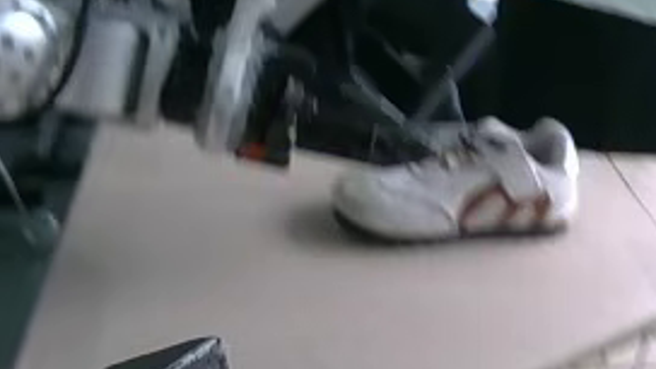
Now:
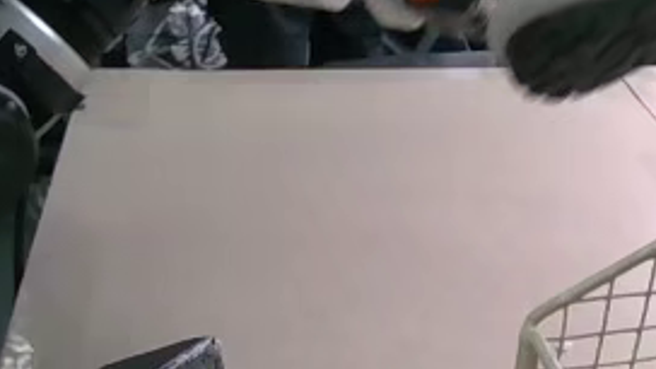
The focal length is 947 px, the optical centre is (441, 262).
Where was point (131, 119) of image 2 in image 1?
[145, 172]
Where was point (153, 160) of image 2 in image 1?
[167, 206]
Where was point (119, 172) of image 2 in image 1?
[134, 215]
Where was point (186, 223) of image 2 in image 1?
[197, 268]
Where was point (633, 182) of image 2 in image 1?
[620, 264]
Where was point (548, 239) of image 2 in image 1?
[538, 313]
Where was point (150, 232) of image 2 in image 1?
[162, 275]
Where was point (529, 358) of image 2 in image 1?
out of view
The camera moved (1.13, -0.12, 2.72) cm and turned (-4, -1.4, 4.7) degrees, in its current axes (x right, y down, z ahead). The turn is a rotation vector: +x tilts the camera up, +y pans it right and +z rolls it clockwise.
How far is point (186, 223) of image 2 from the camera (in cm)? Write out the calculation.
Match in image 1: (197, 268)
Lens distortion: small
Corrected for the turn = (197, 268) rotated by (4, 1.4, -4.7) degrees = (220, 221)
Parallax in x = 220 - 186 = 34 px
Pixels from centre = 220 - 441 = -221 px
Depth = (focal length · move right - pixels from centre · move ahead) / parallax = (947 · 1.13 - (-221) · 2.72) / 34 = (1070.11 - (-601.12)) / 34 = 1671.23 / 34 = 49.2 cm
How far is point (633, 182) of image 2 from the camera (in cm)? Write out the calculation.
Match in image 1: (620, 264)
Lens distortion: small
Corrected for the turn = (620, 264) rotated by (4, 1.4, -4.7) degrees = (641, 182)
Parallax in x = 641 - 633 = 8 px, too small to triangulate
Depth ≈ 55.1 cm
